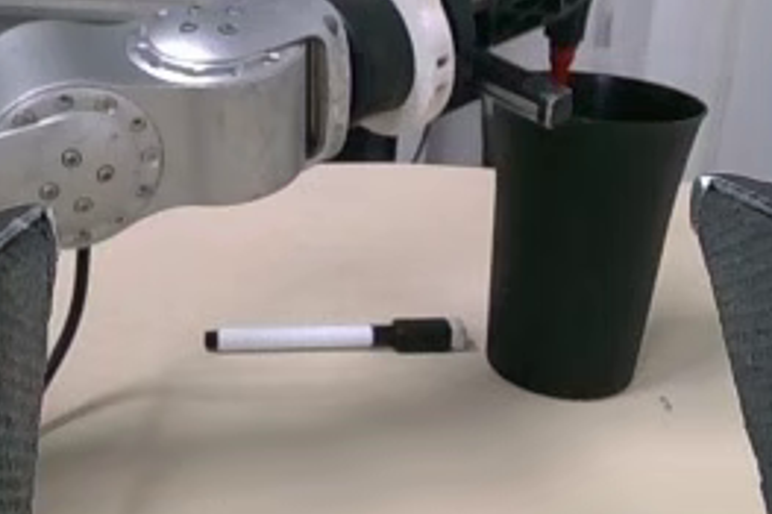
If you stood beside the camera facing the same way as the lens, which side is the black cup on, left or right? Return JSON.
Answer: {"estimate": "right"}
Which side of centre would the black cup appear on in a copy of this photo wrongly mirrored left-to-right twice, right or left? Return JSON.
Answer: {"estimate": "right"}
